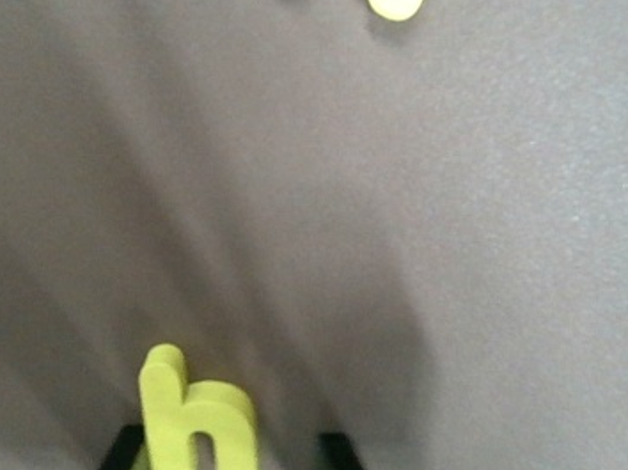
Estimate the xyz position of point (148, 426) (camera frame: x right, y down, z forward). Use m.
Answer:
(-0.034, 0.039, 0.140)

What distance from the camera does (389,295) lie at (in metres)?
0.139

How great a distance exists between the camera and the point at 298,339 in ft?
0.467

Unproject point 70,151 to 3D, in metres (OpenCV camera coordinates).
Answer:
(-0.047, -0.016, 0.130)

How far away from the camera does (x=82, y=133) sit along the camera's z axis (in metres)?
0.129

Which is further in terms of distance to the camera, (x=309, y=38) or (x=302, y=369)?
(x=302, y=369)

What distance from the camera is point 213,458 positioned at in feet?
0.501

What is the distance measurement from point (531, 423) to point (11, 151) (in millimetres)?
120

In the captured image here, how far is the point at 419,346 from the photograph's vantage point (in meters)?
0.142

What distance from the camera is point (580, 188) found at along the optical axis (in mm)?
131

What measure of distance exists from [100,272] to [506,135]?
84mm

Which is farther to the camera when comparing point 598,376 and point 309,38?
point 598,376

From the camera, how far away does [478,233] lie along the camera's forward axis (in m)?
0.134

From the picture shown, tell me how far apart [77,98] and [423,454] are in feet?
0.337

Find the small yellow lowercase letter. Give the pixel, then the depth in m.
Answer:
[171,430], 0.140 m

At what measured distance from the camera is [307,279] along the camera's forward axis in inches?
5.43

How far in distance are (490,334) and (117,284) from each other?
0.076m
